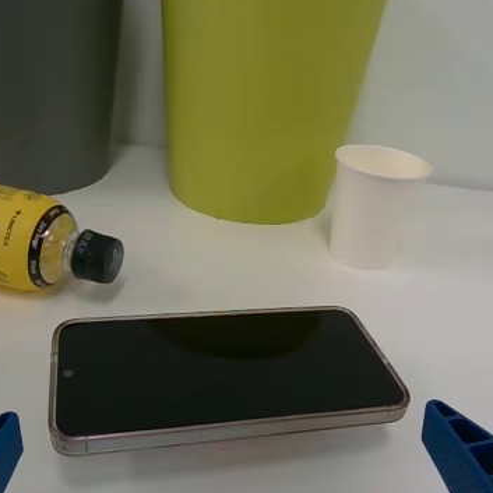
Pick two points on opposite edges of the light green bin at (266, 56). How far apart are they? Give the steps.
True span: about 16.4 cm
Edges: (165, 64), (361, 81)
Apparent span = sqrt((361 - 165)^2 + (81 - 64)^2) = 197 px
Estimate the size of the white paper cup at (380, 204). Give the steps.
True span: about 9.8 cm
Edges: (376, 267), (384, 147)
Apparent span = sqrt((384 - 376)^2 + (267 - 147)^2) = 120 px
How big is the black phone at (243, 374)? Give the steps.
True span: about 16.3 cm
Edges: (51, 389), (389, 363)
Apparent span = sqrt((389 - 51)^2 + (389 - 363)^2) = 339 px
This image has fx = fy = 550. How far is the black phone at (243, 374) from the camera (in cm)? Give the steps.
Distance from the camera = focal length * true span / apparent span = 550 * 16.3 / 339 = 26.4 cm
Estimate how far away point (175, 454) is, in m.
0.260
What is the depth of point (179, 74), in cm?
44.8
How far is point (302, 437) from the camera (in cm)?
27.7
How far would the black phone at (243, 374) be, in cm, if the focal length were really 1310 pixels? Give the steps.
Distance from the camera = focal length * true span / apparent span = 1310 * 16.3 / 339 = 63.0 cm
